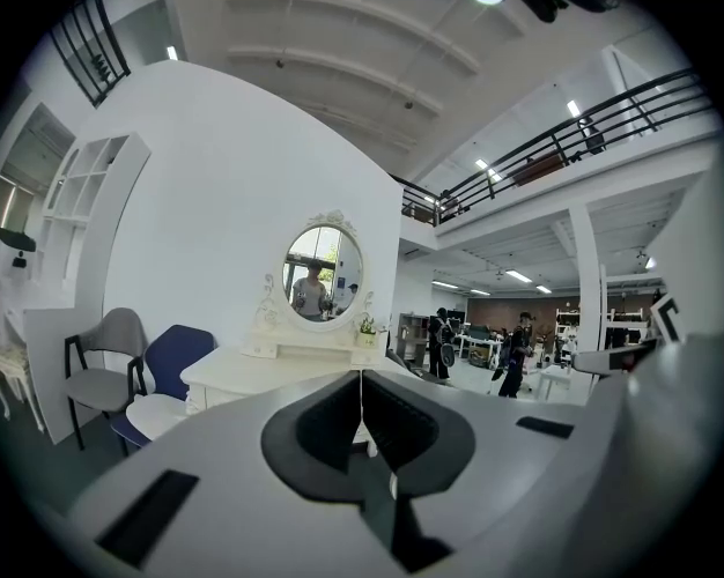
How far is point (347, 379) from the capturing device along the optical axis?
0.310ft

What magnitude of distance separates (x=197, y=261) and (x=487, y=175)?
3997mm

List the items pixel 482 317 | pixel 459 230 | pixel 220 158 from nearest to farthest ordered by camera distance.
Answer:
1. pixel 220 158
2. pixel 459 230
3. pixel 482 317

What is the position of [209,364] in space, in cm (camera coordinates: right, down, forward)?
(-59.2, 29.9, 52.4)

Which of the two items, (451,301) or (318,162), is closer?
(318,162)

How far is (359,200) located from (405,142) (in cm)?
476.2

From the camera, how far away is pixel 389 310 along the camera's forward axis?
1.15 meters

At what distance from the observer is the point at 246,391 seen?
0.45 meters

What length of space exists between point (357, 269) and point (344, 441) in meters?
1.01

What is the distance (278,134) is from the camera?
0.87 m

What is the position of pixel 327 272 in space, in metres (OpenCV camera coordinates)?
(-0.201, -0.099, 1.019)

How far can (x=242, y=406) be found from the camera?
6.1cm

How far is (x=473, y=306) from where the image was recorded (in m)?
5.49

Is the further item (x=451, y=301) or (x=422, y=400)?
(x=451, y=301)

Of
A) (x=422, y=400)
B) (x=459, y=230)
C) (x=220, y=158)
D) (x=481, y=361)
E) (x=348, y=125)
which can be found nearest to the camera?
(x=422, y=400)

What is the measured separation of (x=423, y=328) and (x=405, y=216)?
3027 mm

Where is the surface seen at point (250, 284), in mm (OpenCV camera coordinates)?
(-581, -20, 822)

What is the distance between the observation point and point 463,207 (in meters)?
3.08

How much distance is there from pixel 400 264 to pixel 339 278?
3671 millimetres

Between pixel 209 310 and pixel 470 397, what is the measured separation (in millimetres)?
1083

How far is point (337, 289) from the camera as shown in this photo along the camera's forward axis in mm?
1036

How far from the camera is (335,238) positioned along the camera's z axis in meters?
1.03
